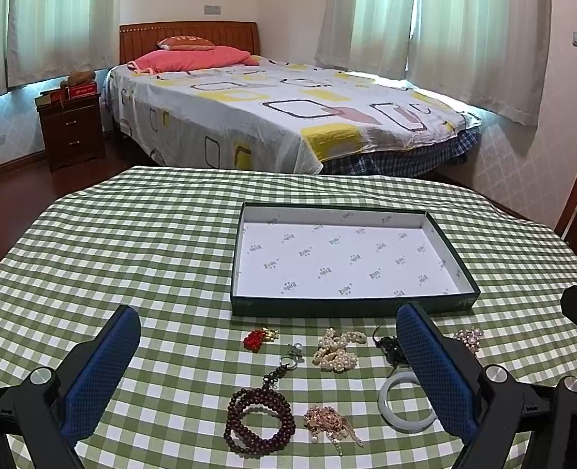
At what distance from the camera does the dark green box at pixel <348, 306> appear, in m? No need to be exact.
0.36 m.

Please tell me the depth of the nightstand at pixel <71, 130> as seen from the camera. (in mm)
1682 mm.

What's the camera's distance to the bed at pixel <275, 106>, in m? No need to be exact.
0.95 m.

